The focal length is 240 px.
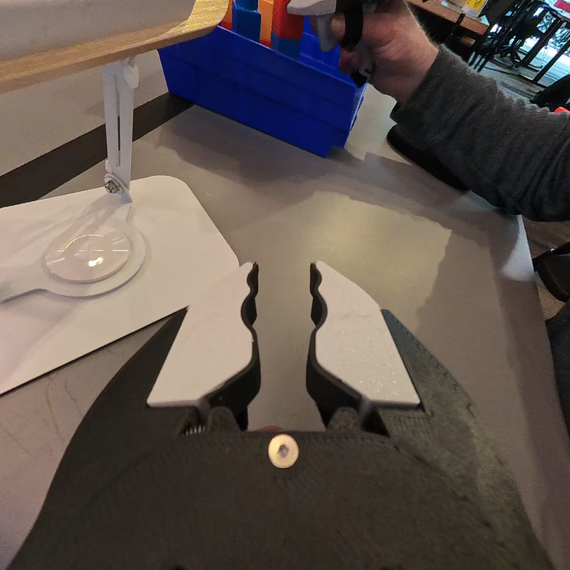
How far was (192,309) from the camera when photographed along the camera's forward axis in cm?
9.2

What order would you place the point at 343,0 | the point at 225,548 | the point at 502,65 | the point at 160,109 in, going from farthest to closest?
the point at 502,65 → the point at 160,109 → the point at 343,0 → the point at 225,548

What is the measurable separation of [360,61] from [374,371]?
442mm

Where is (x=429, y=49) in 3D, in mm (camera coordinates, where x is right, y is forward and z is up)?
(184, 304, 300)

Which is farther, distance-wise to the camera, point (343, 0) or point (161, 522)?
point (343, 0)

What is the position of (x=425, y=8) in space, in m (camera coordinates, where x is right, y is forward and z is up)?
(0.650, 1.108, 1.280)

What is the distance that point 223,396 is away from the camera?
6.6 cm

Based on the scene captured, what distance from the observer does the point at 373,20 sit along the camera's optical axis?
11.35 inches

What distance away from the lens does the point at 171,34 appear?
13.3cm

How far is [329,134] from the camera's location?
341mm

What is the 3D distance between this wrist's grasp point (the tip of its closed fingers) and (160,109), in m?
0.365

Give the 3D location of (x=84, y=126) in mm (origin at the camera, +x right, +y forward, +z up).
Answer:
(-250, 298, 198)

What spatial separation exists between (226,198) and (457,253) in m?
0.321

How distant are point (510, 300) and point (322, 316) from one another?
1.166 feet

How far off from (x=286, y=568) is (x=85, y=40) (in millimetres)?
182

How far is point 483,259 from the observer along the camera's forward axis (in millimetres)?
339

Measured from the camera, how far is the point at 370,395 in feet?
0.208

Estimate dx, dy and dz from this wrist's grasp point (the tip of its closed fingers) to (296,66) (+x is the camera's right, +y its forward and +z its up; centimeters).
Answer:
(1.4, 14.3, 25.0)

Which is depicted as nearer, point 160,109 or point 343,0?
point 343,0

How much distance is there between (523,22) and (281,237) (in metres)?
6.665

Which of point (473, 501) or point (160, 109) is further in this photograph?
point (160, 109)

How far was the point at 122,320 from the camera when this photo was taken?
0.196 meters

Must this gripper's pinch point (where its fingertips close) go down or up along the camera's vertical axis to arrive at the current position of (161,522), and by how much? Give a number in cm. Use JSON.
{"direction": "down", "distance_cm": 5.0}

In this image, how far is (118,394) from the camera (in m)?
0.063

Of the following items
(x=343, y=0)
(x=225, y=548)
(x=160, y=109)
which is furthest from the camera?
(x=160, y=109)

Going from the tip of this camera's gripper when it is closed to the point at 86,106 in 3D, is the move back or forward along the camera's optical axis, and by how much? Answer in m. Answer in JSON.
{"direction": "forward", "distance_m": 0.175}

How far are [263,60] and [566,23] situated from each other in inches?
269.73
